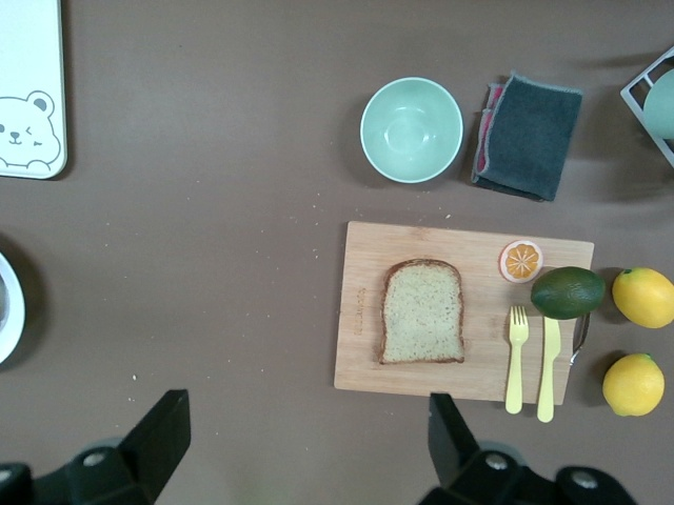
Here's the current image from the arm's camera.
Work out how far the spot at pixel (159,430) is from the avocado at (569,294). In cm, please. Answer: 48.8 centimetres.
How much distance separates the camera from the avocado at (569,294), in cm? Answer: 48.4 centimetres.
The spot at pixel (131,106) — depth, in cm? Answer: 52.6 centimetres.
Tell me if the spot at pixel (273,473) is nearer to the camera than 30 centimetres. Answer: No.
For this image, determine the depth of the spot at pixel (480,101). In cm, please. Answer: 52.1 centimetres.
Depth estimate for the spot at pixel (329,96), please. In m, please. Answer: 0.522 metres.
